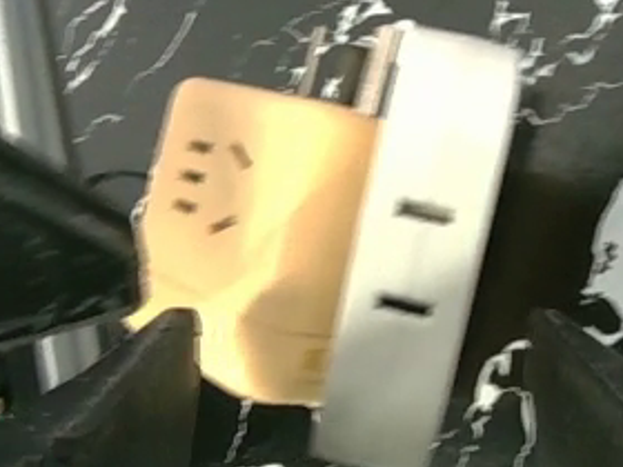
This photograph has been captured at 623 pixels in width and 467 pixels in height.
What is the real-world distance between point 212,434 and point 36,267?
5.12 inches

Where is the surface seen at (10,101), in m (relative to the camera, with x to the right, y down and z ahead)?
(-0.134, -0.059, 0.396)

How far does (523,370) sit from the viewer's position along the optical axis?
0.598 feet

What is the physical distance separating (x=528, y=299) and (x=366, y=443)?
5.0 cm

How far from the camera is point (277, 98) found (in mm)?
167

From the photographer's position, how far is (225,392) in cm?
25.7

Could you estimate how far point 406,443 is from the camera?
6.22 inches

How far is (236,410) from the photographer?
251 mm

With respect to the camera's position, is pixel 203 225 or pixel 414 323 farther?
pixel 203 225

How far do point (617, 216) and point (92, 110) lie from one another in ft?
0.749

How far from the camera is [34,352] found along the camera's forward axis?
34.1 centimetres

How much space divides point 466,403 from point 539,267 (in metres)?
0.035

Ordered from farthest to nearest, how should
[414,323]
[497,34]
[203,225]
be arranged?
[497,34] → [203,225] → [414,323]

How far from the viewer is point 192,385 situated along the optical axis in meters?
0.154

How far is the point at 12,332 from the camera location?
14.3 centimetres

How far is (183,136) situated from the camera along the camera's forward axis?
18.6cm

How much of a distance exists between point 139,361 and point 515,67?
7.9 cm

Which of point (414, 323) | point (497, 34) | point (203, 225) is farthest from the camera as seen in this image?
point (497, 34)

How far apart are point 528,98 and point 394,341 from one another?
69 millimetres

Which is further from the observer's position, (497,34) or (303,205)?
(497,34)

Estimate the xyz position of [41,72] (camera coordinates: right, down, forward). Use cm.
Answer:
(-11.6, -7.0, 38.2)

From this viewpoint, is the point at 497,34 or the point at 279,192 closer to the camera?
the point at 279,192

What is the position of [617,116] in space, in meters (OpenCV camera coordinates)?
(0.063, -0.024, 0.174)
